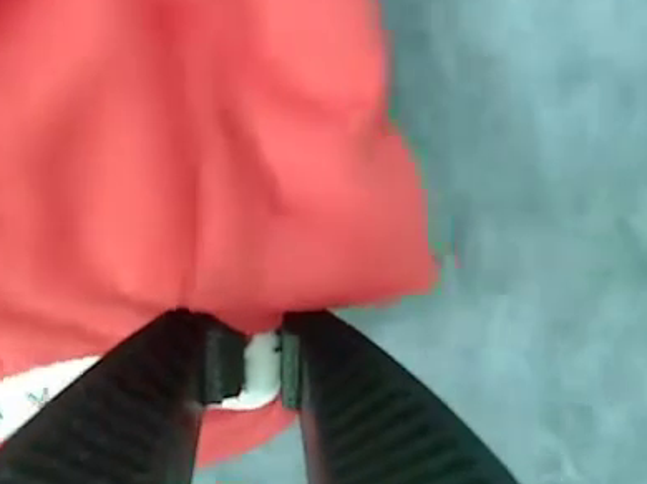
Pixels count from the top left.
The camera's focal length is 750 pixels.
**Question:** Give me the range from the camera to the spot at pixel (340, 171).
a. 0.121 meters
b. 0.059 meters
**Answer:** a

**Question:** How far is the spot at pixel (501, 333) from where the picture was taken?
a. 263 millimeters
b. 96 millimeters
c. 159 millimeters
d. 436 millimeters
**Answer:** c

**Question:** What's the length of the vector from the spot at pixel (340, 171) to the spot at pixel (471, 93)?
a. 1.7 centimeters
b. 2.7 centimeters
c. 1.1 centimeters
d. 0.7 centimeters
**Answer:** b

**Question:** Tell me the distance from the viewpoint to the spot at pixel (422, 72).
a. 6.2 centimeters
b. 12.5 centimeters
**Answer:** b

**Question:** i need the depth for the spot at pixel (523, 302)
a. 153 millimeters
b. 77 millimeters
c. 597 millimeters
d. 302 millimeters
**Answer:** a

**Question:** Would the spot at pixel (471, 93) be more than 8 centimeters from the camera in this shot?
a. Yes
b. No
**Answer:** a

